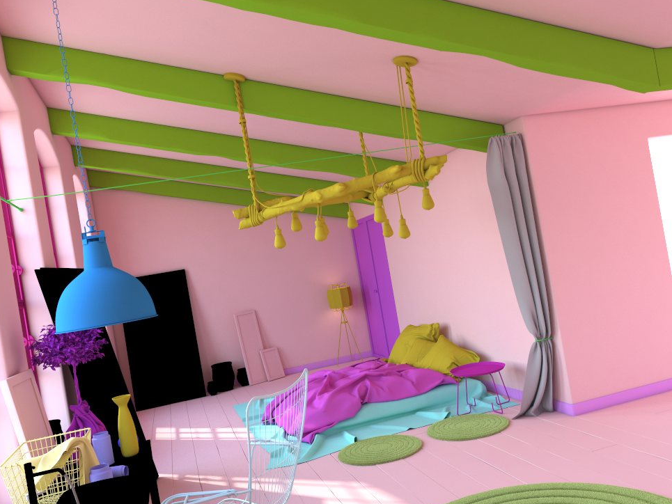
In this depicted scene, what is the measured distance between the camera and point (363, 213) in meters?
11.0

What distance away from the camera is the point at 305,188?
380 inches

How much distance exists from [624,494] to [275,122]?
4.89m

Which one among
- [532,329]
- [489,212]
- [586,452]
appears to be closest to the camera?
[586,452]

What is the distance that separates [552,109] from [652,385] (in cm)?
292

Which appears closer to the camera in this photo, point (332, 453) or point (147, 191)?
point (332, 453)

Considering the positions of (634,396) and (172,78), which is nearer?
(172,78)

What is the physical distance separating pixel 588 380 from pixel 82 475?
15.4 ft

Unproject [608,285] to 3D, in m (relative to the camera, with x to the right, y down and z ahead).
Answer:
(2.71, 0.34, 6.11)

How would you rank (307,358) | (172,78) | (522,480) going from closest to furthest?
(522,480) → (172,78) → (307,358)

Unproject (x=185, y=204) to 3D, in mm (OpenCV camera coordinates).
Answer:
(-2670, -846, 10985)

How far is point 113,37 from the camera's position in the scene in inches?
195

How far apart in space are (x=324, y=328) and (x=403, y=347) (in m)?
3.23

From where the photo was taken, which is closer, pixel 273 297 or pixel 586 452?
pixel 586 452

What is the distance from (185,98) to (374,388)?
3.74 metres

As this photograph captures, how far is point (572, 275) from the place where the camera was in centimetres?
600

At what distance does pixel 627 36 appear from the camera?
4210 mm

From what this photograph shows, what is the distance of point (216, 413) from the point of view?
8.90 m

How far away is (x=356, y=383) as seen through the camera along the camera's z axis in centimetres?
716

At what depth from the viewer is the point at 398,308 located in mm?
9993

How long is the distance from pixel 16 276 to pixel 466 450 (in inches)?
163

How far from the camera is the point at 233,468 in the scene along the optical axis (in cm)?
609

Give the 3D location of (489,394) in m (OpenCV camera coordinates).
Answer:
(1.80, 1.67, 7.19)
